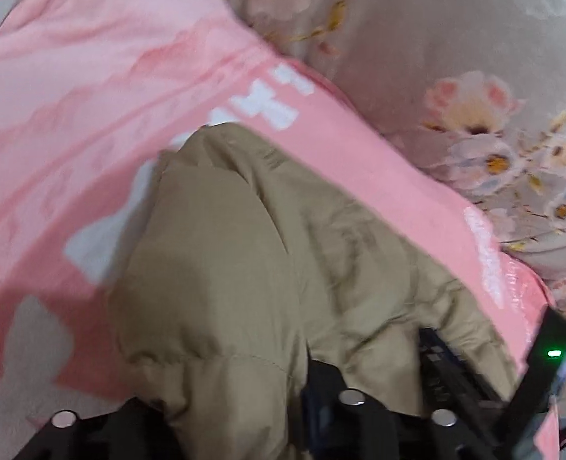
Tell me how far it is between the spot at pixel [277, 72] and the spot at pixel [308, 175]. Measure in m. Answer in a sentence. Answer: The 3D distance between the spot at pixel [277, 72] and the spot at pixel [308, 175] comes to 0.342 metres.
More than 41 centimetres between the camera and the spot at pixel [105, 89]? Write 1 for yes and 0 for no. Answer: 0
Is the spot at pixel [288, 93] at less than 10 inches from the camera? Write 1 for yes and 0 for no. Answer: 0
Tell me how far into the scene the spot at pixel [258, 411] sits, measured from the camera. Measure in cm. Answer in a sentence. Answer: Relative to the camera, the spot at pixel [258, 411] sits at a depth of 7.6 centimetres.
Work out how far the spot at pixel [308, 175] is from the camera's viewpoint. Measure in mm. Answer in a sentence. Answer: The camera sees the spot at pixel [308, 175] at a depth of 251 millimetres.
